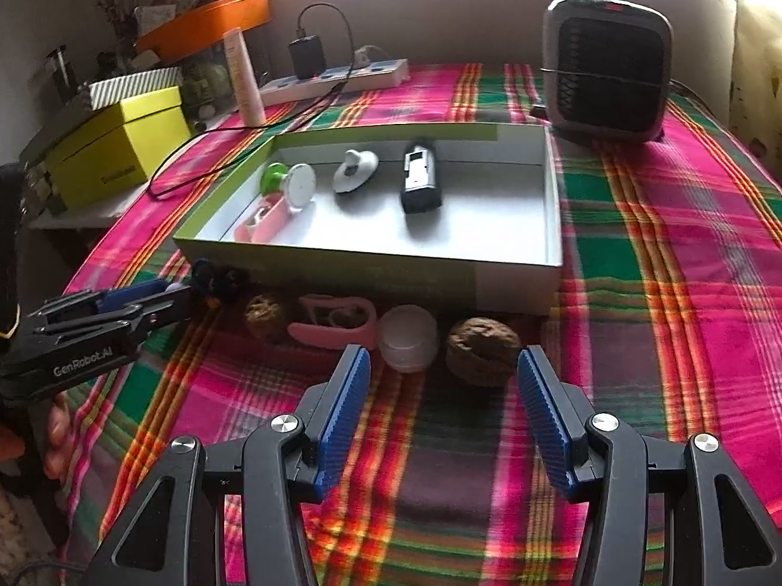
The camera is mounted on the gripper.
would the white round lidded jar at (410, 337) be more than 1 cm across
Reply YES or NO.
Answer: YES
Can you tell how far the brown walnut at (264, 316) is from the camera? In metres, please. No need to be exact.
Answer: Its depth is about 0.16 m.
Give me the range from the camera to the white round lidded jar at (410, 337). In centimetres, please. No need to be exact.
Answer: Somewhere near 15 cm.
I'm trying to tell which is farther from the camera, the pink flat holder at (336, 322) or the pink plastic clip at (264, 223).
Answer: the pink plastic clip
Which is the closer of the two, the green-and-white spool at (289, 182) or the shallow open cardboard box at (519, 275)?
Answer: The shallow open cardboard box is the nearer one.
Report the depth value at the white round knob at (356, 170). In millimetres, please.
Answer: It's 250 mm away.
